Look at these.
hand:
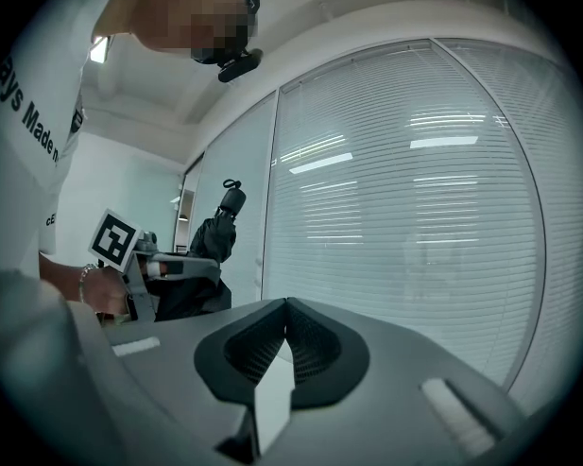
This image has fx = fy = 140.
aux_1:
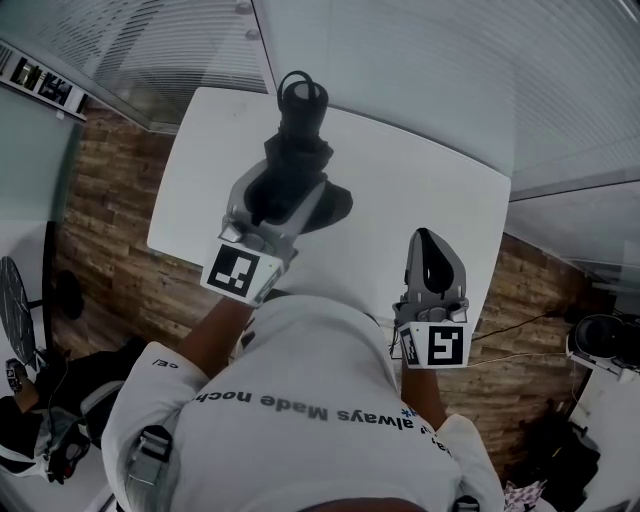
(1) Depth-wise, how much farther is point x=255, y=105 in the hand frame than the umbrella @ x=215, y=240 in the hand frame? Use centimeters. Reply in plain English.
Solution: Measured from the camera, point x=255, y=105 in the hand frame sits behind the umbrella @ x=215, y=240 in the hand frame by 84.4 centimeters.
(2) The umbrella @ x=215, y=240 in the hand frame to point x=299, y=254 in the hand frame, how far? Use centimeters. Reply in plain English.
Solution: The segment joining the umbrella @ x=215, y=240 in the hand frame and point x=299, y=254 in the hand frame has a length of 45.9 centimeters.
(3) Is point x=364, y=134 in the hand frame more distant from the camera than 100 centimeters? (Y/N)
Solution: N
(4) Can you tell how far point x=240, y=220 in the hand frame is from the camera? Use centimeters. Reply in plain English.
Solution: The distance between the lens and point x=240, y=220 in the hand frame is 94.5 centimeters.
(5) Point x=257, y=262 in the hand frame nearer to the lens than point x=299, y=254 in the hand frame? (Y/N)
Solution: N
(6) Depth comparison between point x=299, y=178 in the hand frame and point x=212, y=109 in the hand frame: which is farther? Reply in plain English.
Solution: Of point x=299, y=178 in the hand frame and point x=212, y=109 in the hand frame, the more remote from the camera is point x=212, y=109 in the hand frame.
